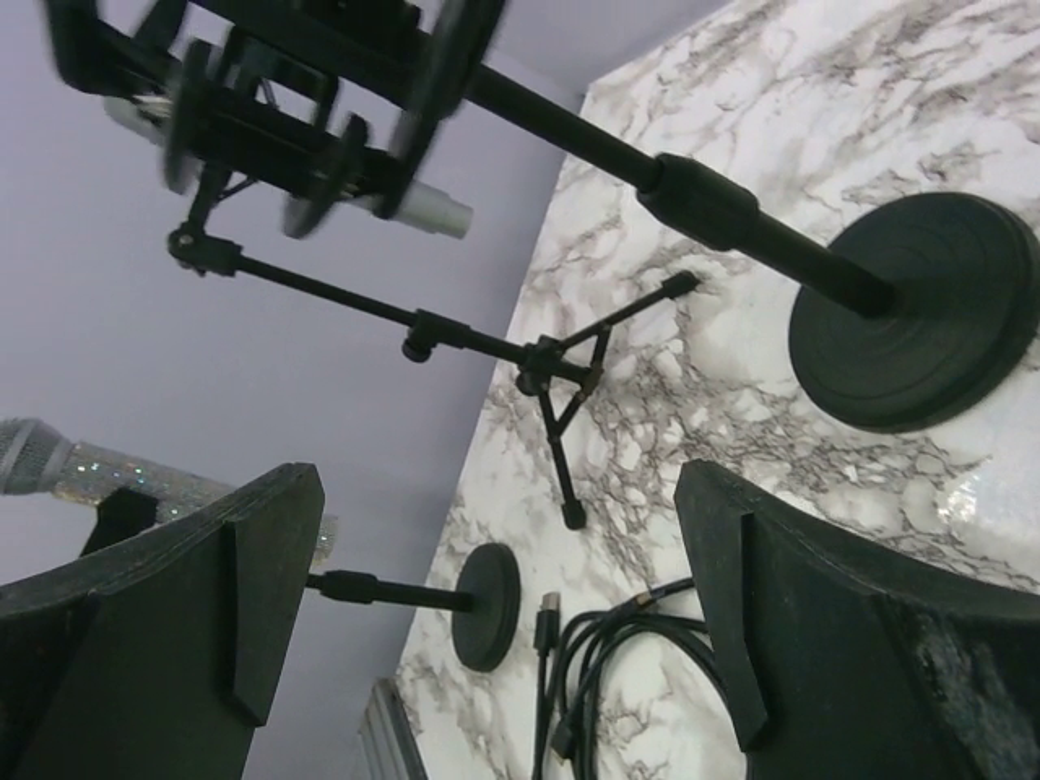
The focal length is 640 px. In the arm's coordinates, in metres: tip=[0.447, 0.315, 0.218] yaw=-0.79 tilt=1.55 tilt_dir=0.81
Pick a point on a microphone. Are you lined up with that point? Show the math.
Microphone: at (41, 462)
Spot straight below the gripper: (980, 616)
Gap right in the picture ≈ -0.329 m
Gap up in the picture ≈ 0.138 m
Picture right, in the arm's axes = (cos(yaw), sin(yaw)) = (cos(-0.79), sin(-0.79)) = (0.704, -0.710)
Picture up, in the arm's axes = (-sin(yaw), cos(yaw)) = (0.710, 0.704)
Move = gap right * picture right + gap up * picture up = -0.329 * (0.704, -0.710) + 0.138 * (0.710, 0.704) = (-0.134, 0.331) m
Target = tip + move = (0.447, 0.315) + (-0.134, 0.331) = (0.313, 0.646) m
Length of the move = sqrt((-0.134)^2 + 0.331^2) = 0.357 m
Lined up (within 0.02 m)? 0.357 >= 0.02, so no
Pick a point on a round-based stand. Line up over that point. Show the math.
Round-based stand: at (904, 369)
Spot straight below the gripper: (980, 616)
Gap right in the picture ≈ 0.021 m (measured parallel to the ground, though from here the point appears left of the landing spot)
Gap up in the picture ≈ 0.094 m
Picture right, in the arm's axes = (cos(yaw), sin(yaw)) = (cos(-0.79), sin(-0.79)) = (0.704, -0.710)
Picture up, in the arm's axes = (-sin(yaw), cos(yaw)) = (0.710, 0.704)
Move = gap right * picture right + gap up * picture up = 0.021 * (0.704, -0.710) + 0.094 * (0.710, 0.704) = (0.082, 0.051) m
Target = tip + move = (0.447, 0.315) + (0.082, 0.051) = (0.529, 0.366) m
Length of the move = sqrt(0.082^2 + 0.051^2) = 0.097 m
Already lined up (within 0.02 m)? 0.097 >= 0.02, so no
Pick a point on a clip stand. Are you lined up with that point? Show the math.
Clip stand: at (543, 361)
Spot straight below the gripper: (980, 616)
Gap right in the picture ≈ -0.180 m
Gap up in the picture ≈ 0.230 m
Picture right, in the arm's axes = (cos(yaw), sin(yaw)) = (cos(-0.79), sin(-0.79)) = (0.704, -0.710)
Picture up, in the arm's axes = (-sin(yaw), cos(yaw)) = (0.710, 0.704)
Move = gap right * picture right + gap up * picture up = -0.180 * (0.704, -0.710) + 0.230 * (0.710, 0.704) = (0.037, 0.290) m
Target = tip + move = (0.447, 0.315) + (0.037, 0.290) = (0.484, 0.605) m
Length of the move = sqrt(0.037^2 + 0.290^2) = 0.292 m
Lined up (within 0.02 m)? 0.292 >= 0.02, so no
